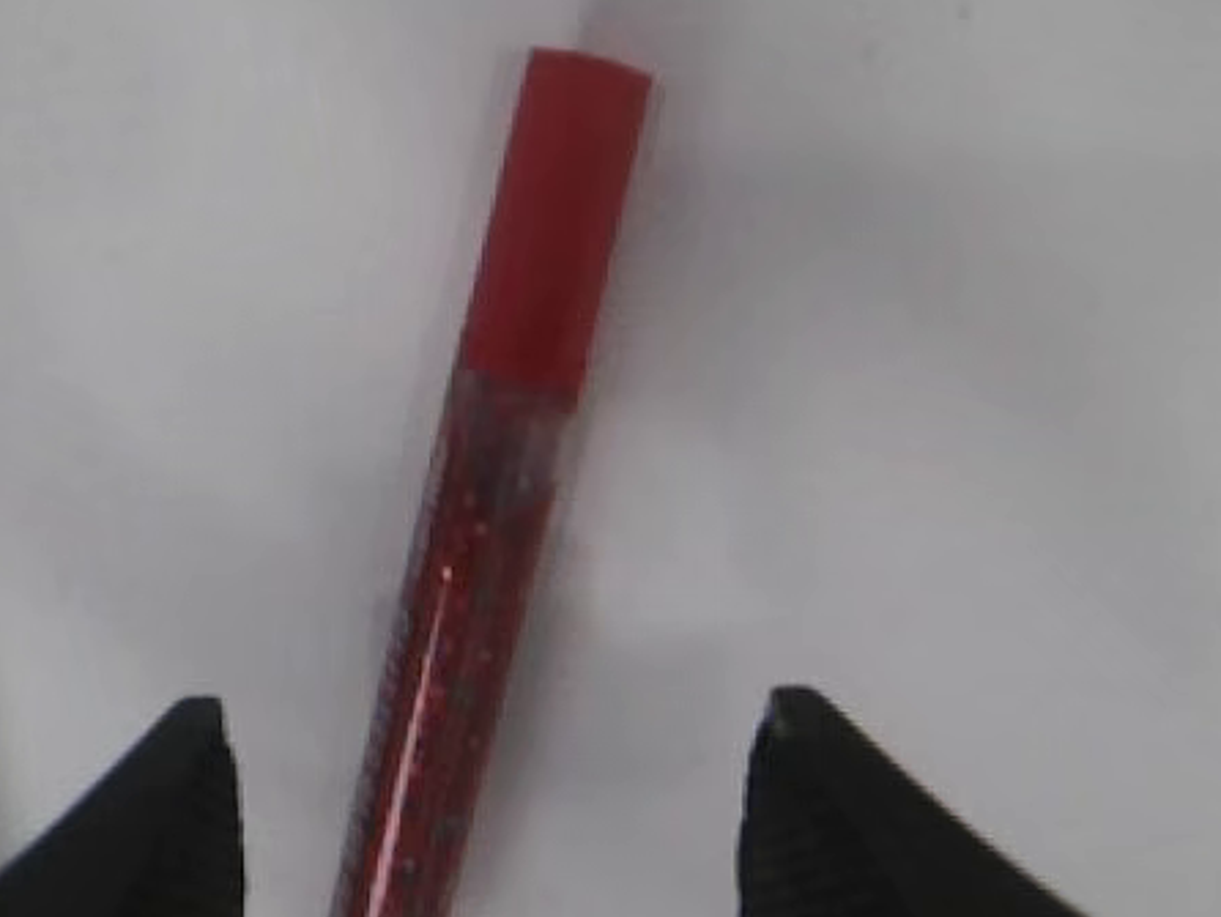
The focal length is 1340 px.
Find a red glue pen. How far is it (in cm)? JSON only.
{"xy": [579, 119], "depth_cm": 12.9}
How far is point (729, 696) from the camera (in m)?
0.161
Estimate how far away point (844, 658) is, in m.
0.159
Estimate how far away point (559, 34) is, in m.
0.138
